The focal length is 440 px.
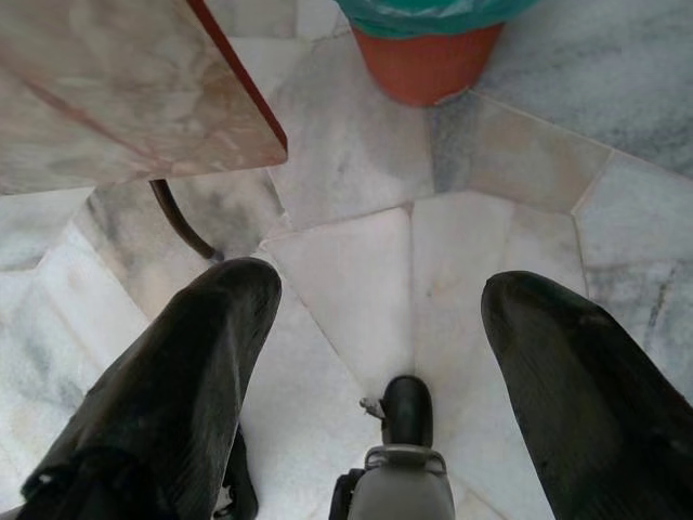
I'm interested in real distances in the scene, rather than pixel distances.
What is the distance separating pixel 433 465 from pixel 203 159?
1.289 ft

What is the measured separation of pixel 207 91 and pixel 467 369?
1.664 feet

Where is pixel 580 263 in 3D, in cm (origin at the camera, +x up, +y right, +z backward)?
(-1.4, 33.9, -63.0)

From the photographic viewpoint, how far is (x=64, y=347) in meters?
0.726

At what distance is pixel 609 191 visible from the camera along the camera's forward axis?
0.641 meters

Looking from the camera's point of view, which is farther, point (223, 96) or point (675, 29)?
point (675, 29)

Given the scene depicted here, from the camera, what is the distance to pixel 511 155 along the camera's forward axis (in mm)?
664

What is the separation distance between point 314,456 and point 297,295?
242 mm

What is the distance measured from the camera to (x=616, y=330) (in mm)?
76

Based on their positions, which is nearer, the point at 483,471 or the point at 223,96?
the point at 223,96

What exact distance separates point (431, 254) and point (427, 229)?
3.9 centimetres

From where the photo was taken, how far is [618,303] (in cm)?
61.7

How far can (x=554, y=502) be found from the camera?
82 millimetres

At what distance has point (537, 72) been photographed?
67.8cm

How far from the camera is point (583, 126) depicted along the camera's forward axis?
659 mm

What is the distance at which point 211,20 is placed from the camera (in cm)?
26.4

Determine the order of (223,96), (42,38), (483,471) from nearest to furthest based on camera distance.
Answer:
(42,38) < (223,96) < (483,471)

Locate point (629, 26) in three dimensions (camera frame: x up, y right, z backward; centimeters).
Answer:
(35.6, 43.8, -67.3)

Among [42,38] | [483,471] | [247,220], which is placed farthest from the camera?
[247,220]

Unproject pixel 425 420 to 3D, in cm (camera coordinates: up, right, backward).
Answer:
(-23.0, 10.4, -59.3)

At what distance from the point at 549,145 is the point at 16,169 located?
68.4 centimetres

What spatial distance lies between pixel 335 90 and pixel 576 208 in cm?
42.3
